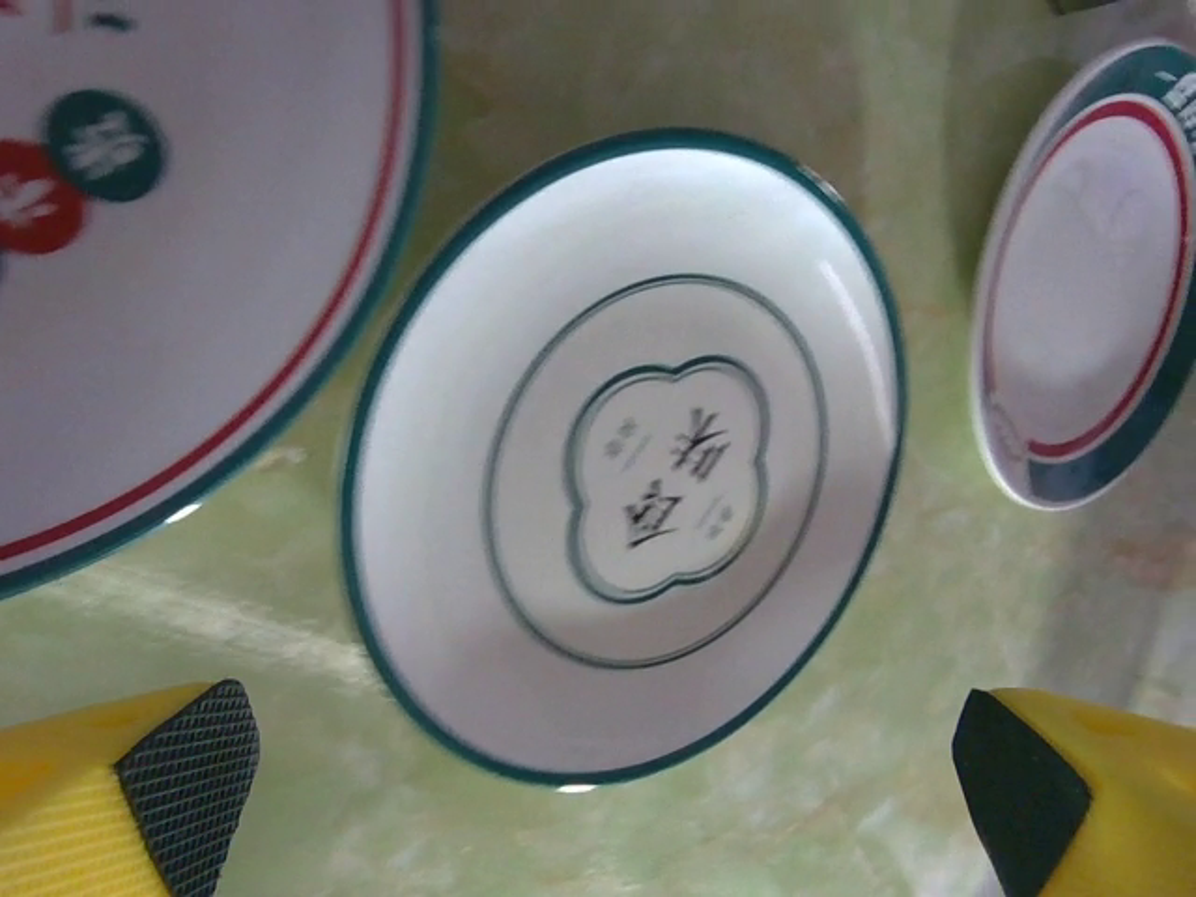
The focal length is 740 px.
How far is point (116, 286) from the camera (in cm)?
13.3
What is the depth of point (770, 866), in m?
0.30
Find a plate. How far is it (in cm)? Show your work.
Position in the image: (625, 449)
Endpoints: (478, 764), (768, 151)
Span in the image = √((768 - 478)² + (764 - 151)²) = 678 px
Physical span ≈ 17.2 cm
Distance from the camera = focal length · physical span / span in the image = 740 · 17.2 / 678 = 18.8 cm
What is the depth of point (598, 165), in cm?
16.3
